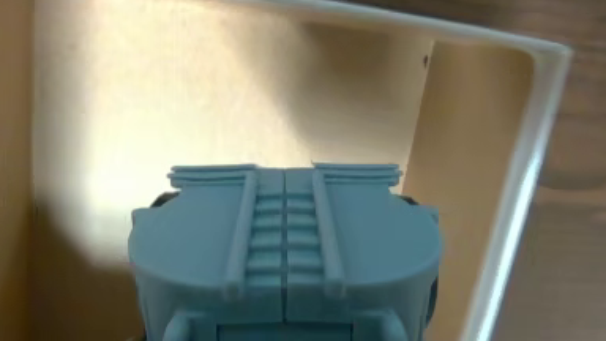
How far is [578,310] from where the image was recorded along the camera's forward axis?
298 mm

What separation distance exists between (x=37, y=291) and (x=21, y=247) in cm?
3.2

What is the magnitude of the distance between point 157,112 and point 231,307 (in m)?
0.19

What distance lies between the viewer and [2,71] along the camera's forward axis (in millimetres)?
198

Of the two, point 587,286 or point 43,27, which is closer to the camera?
point 43,27

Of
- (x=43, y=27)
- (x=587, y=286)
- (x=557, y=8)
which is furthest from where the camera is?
(x=587, y=286)

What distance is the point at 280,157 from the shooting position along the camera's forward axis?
25.4 cm

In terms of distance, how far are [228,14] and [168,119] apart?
56 millimetres

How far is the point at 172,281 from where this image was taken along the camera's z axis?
71 mm

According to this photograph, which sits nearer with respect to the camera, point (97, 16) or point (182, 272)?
point (182, 272)

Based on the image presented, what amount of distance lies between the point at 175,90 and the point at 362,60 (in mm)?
89

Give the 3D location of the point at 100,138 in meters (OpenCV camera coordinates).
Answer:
(-0.097, -0.015, 0.241)

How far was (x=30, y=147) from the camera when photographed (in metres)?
0.24

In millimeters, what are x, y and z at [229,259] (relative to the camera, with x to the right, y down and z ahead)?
(-11, 13, 74)

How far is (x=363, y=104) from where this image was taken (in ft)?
0.83

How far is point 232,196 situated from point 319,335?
0.04m

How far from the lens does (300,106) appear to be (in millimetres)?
249

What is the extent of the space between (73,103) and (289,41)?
10.5 cm

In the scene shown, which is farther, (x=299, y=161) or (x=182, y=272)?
(x=299, y=161)

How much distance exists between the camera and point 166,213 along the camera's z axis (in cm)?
9.0

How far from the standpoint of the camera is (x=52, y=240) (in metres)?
0.25

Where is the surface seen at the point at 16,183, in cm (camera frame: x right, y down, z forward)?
(-12.9, 0.6, 22.4)

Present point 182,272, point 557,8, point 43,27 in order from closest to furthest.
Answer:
point 182,272 < point 43,27 < point 557,8
